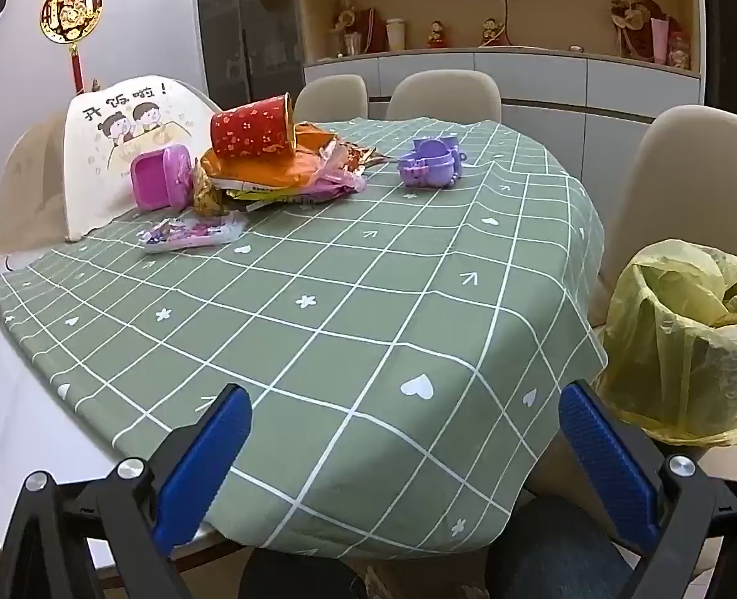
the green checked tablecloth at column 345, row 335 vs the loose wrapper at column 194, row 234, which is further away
the loose wrapper

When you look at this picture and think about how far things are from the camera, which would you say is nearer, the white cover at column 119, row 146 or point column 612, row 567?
point column 612, row 567

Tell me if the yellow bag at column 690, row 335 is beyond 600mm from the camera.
no

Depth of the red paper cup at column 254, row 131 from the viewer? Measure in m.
0.347m

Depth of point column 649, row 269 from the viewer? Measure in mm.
329mm

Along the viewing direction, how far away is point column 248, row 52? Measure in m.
1.703m

